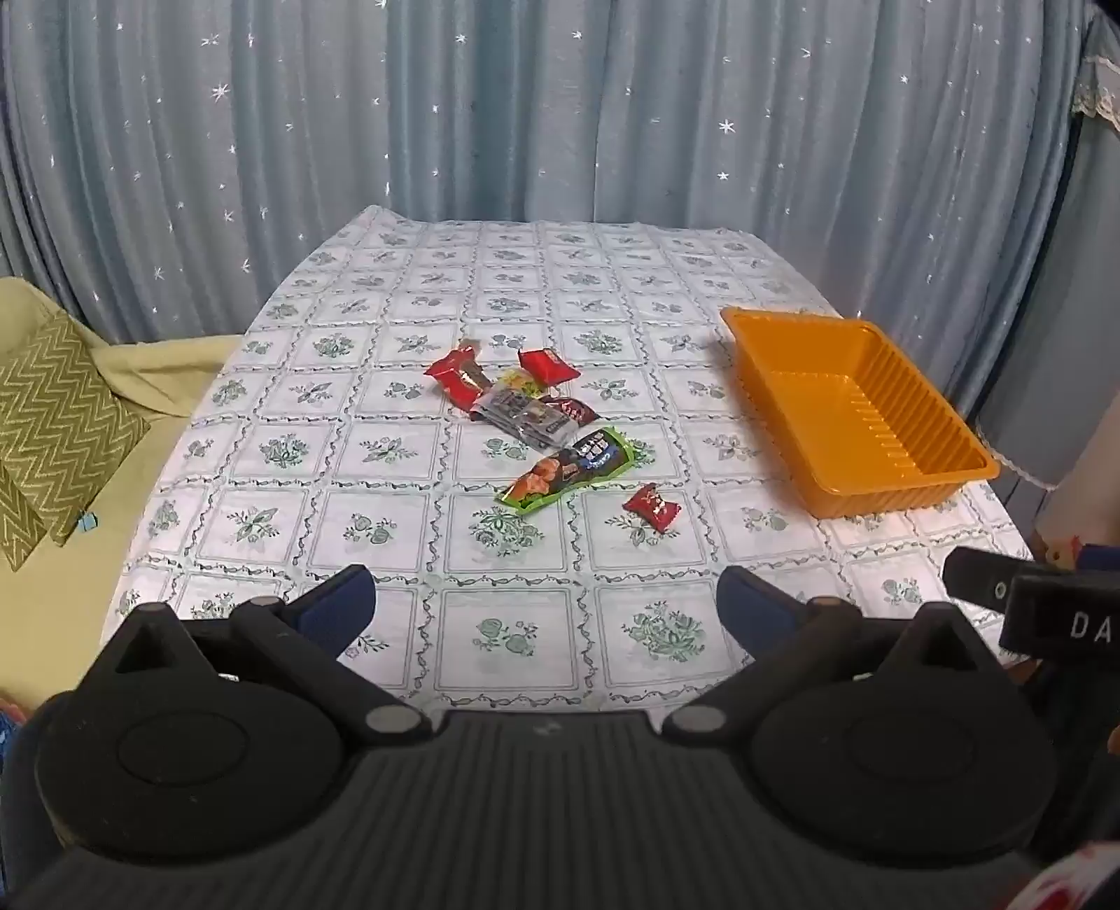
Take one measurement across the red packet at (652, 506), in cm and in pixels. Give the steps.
Physical size: about 3.6 cm
Edges: (634, 494), (672, 520)
Size in pixels = sqrt((672 - 634)^2 + (520 - 494)^2) = 46 px
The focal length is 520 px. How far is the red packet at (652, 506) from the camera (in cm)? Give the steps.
Depth = focal length * physical size / size in pixels = 520 * 3.6 / 46 = 40.7 cm
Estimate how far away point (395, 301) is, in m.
0.637
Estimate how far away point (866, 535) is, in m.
0.379
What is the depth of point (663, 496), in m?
0.414
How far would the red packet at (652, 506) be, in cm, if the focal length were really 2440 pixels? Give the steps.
Depth = focal length * physical size / size in pixels = 2440 * 3.6 / 46 = 191.0 cm
